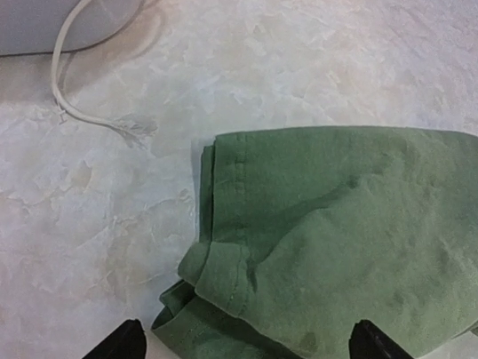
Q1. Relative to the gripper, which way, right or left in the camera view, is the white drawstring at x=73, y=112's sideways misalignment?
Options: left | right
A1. left

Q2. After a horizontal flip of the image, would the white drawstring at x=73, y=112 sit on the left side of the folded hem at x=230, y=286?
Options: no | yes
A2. no

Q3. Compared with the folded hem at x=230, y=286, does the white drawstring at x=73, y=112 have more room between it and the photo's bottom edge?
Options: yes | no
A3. yes

